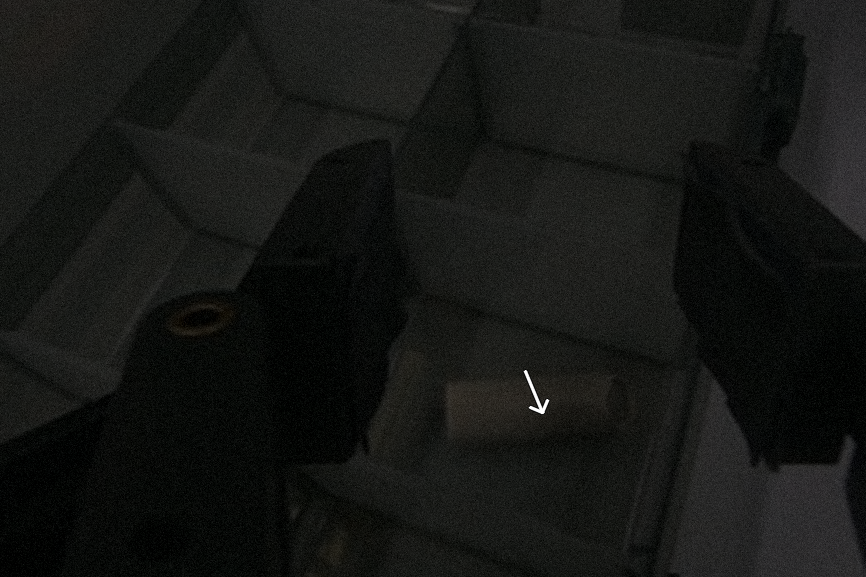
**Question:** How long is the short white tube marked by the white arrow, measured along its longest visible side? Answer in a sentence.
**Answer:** The longest side of the short white tube marked by the white arrow is approximately 3.9 centimeters.

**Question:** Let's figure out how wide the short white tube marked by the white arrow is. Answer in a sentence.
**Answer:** The physical width of the short white tube marked by the white arrow comes out to 1.3 centimeters.

